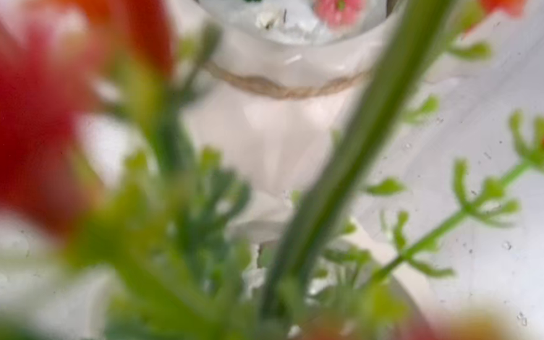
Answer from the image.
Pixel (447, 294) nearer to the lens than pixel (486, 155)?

Yep.

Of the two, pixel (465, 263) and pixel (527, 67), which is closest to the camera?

Pixel (465, 263).

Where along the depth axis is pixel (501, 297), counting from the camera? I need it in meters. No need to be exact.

0.17 m.

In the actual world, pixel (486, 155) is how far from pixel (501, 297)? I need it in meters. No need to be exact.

0.06 m.

